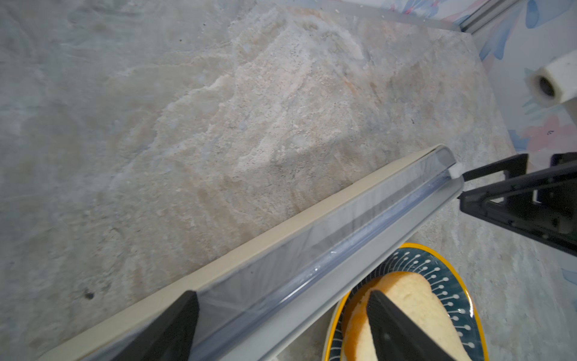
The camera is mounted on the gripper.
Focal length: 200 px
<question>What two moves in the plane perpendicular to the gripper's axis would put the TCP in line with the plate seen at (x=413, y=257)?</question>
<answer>right: 13.1 centimetres, then down: 6.7 centimetres</answer>
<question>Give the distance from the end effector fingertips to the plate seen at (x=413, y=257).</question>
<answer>17.2 centimetres</answer>
